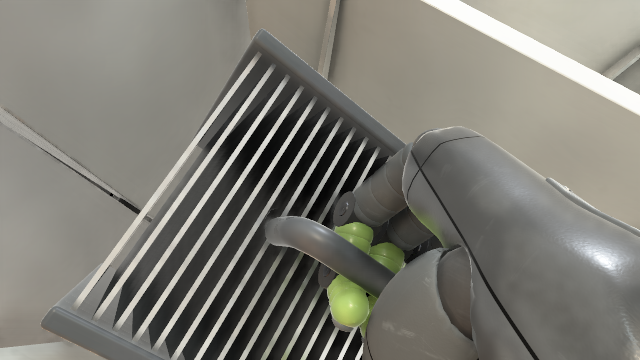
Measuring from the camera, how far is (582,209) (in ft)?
0.292

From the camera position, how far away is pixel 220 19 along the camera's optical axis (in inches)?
19.69

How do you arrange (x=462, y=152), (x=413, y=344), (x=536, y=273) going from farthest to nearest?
1. (x=462, y=152)
2. (x=413, y=344)
3. (x=536, y=273)

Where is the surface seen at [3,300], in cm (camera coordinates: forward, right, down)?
(41.7, -31.9, 12.1)

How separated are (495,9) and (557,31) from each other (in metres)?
0.118

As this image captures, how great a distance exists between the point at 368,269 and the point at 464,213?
5.9 cm

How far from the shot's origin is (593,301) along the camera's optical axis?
67mm

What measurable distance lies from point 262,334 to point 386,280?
65 mm

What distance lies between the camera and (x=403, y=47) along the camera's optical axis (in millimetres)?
391

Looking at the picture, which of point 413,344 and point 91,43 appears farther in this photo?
point 91,43

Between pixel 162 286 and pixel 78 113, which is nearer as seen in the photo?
pixel 162 286

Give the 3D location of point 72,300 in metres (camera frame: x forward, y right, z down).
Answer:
(0.157, -0.094, 0.046)

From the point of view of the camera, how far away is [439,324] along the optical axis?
0.093m

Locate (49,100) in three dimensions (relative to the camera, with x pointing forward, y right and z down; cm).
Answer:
(33.4, -21.8, -6.4)

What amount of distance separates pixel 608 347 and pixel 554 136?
36.9cm

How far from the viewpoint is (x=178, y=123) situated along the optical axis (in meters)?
0.545

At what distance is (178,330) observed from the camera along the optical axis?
172 millimetres

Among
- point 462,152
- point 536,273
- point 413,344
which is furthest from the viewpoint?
point 462,152

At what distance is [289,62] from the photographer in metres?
0.182

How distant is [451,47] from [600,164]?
0.177 metres

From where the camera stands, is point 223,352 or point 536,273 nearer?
point 536,273

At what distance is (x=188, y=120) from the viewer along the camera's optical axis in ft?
1.854

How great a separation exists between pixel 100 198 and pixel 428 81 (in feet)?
1.261
